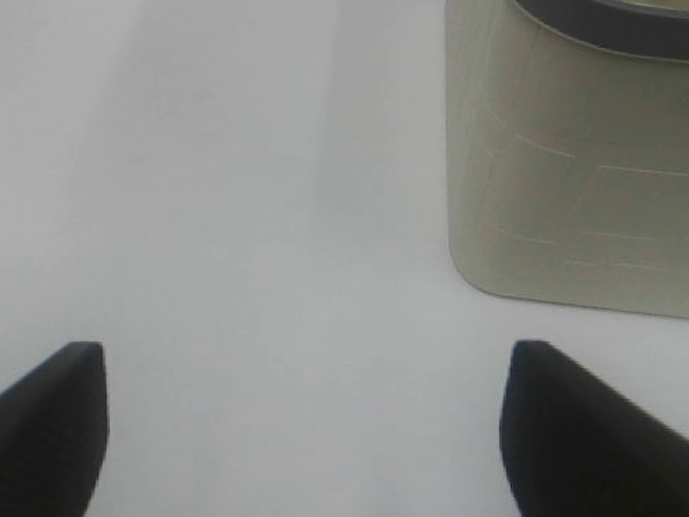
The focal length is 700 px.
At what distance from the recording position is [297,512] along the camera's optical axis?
1.110 feet

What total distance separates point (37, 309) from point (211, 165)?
14.0 centimetres

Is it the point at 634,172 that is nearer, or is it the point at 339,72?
the point at 634,172

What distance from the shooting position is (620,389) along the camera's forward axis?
38.8 cm

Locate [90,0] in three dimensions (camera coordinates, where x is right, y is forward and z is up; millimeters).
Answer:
(-200, 536, 204)

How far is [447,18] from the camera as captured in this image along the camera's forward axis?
53.0cm

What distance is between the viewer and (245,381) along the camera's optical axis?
0.37 m

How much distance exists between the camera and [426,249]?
428mm

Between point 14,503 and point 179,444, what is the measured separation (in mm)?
276

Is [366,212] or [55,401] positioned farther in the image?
[366,212]

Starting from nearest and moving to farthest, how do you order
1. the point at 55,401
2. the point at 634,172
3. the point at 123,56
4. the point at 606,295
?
1. the point at 55,401
2. the point at 634,172
3. the point at 606,295
4. the point at 123,56

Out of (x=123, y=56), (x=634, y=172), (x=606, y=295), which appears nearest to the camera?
(x=634, y=172)

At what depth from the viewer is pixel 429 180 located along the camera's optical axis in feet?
1.51

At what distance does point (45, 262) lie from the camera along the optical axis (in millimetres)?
401

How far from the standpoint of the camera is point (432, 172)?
18.28 inches

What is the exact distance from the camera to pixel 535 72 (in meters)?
0.29

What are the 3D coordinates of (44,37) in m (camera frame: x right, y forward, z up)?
(-0.224, 0.508, 0.165)

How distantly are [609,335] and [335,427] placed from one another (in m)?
0.16

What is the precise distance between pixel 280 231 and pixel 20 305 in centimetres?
15.2

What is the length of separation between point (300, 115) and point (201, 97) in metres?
0.07

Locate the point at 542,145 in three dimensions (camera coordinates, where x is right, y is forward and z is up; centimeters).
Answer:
(8.7, 31.3, 5.0)

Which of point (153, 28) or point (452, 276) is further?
point (153, 28)

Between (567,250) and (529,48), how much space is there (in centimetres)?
12.3
